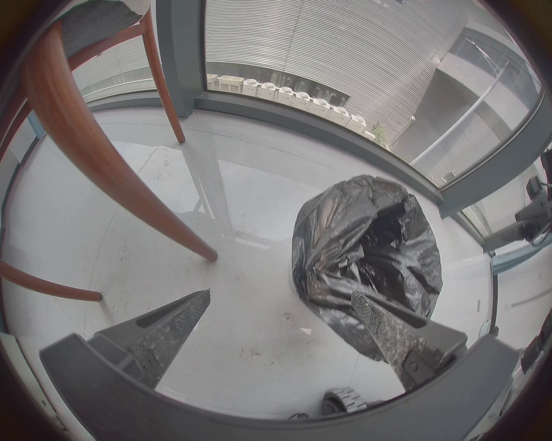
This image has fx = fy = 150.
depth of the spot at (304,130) about 21.5 inches
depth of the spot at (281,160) about 19.0 inches
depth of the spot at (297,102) about 20.0 inches
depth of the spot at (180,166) about 15.9 inches
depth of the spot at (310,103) about 19.7 inches
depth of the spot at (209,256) about 11.4 inches
